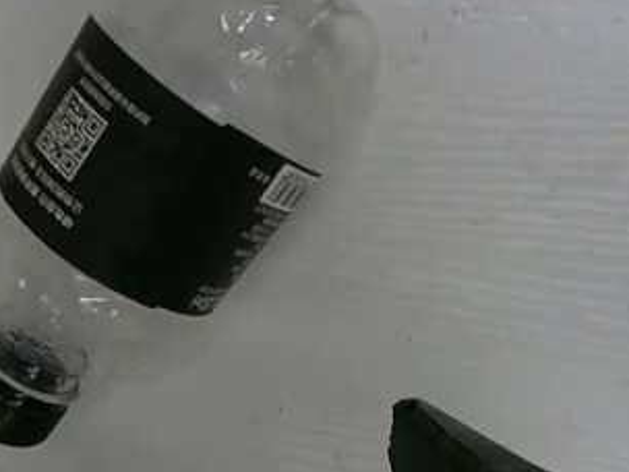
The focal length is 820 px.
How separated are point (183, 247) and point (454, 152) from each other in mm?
79

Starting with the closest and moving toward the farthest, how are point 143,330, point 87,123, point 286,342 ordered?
point 87,123
point 143,330
point 286,342

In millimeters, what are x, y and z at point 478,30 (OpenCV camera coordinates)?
(39, -50, 213)

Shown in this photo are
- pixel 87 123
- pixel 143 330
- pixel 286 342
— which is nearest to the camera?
pixel 87 123

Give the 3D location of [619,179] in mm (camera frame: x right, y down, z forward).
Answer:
(73, -13, 214)

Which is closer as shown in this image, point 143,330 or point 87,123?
point 87,123

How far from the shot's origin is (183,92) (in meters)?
0.17

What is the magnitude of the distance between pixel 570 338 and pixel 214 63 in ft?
0.37

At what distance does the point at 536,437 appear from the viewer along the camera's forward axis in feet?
0.73

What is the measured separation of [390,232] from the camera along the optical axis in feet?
0.72

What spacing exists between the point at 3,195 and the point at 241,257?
0.180ft

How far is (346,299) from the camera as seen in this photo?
8.79 inches

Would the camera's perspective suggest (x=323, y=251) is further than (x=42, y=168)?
Yes

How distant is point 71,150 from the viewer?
6.54 inches

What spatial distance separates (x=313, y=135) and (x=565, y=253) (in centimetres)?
7.0

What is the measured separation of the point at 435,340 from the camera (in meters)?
0.22

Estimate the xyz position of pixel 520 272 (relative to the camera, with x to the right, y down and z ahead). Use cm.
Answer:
(5.1, 1.0, 21.8)

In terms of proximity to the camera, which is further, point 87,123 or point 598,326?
point 598,326

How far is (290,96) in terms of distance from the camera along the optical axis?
0.22m

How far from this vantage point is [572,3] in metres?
0.21

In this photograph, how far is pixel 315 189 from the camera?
0.724ft

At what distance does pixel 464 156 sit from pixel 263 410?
3.42 inches

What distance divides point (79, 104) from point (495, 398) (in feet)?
0.43
